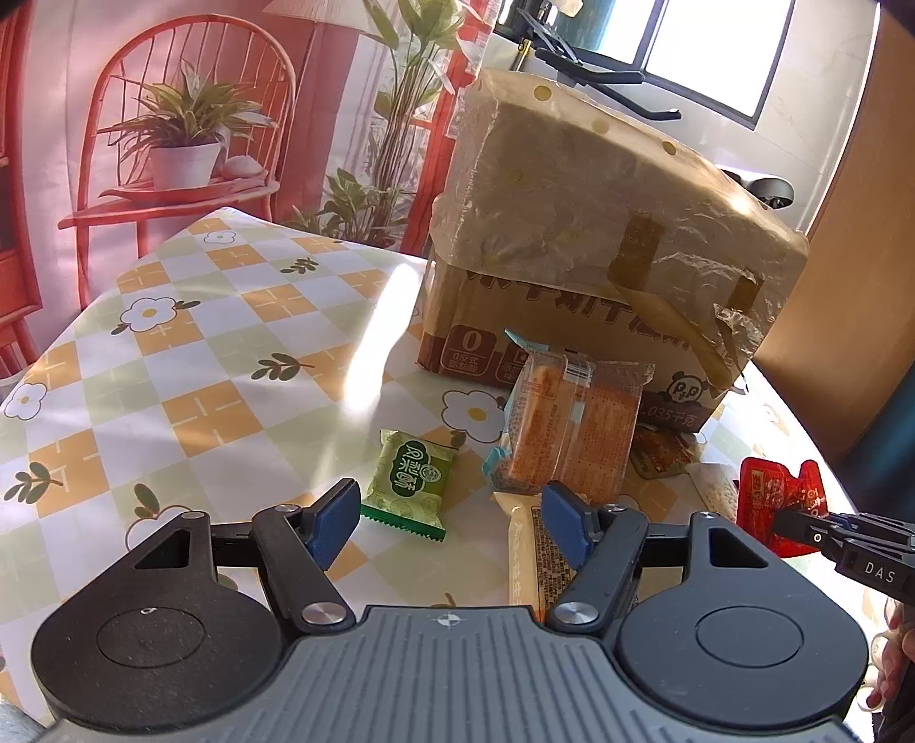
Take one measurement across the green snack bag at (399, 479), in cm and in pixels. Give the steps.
Actual size ≈ 4.0 cm
Edges: (374, 473), (443, 492)
Size in the image = √((443 - 374)² + (492 - 473)²) = 72 px
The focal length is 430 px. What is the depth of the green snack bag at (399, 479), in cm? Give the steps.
Depth = focal length × actual size / size in the image = 430 × 4.0 / 72 = 23.9 cm
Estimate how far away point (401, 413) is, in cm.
30.1
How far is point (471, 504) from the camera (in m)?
0.256
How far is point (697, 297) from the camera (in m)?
0.280
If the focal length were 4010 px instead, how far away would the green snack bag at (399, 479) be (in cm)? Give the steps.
Depth = focal length × actual size / size in the image = 4010 × 4.0 / 72 = 222.8 cm
